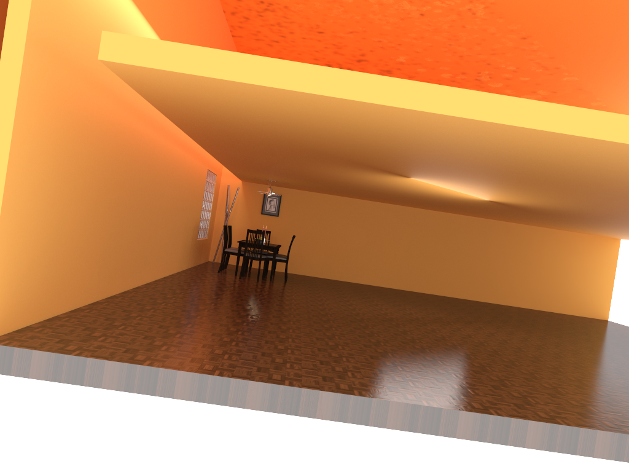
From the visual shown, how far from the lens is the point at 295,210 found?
11169 millimetres

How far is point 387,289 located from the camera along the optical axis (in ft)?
35.2

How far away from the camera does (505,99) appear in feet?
10.5

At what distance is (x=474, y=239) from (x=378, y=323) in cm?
582

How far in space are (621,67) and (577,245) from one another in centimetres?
404

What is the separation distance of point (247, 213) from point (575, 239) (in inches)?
269

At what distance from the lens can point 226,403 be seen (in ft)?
10.5

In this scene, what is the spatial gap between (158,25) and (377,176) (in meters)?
3.03

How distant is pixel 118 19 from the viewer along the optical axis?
4459 millimetres

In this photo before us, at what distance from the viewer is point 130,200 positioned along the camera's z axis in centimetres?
547

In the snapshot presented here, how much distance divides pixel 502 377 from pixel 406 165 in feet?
7.26

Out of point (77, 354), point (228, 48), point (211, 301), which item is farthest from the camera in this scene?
point (228, 48)

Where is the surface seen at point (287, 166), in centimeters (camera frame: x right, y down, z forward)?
(-36, -92, 723)

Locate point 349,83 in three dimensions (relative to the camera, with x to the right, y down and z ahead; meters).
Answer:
(0.20, -0.89, 3.18)

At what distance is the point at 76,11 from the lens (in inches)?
146

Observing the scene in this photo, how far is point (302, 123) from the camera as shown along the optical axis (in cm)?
411

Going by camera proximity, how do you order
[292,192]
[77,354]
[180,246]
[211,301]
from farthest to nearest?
[292,192], [180,246], [211,301], [77,354]

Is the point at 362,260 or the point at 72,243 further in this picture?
the point at 362,260

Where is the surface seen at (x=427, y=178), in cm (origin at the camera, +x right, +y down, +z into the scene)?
(129, -66, 624)

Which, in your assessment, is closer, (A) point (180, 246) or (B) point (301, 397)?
(B) point (301, 397)

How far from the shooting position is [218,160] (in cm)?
769

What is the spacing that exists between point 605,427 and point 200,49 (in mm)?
3328
